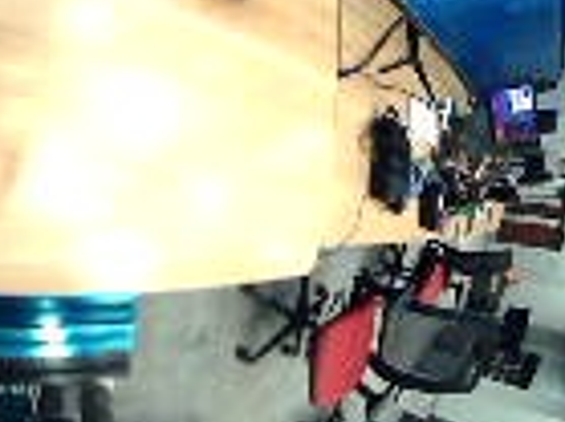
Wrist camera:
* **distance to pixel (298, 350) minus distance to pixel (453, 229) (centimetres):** 47
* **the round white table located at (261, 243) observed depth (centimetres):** Not in this picture
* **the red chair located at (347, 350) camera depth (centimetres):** 126
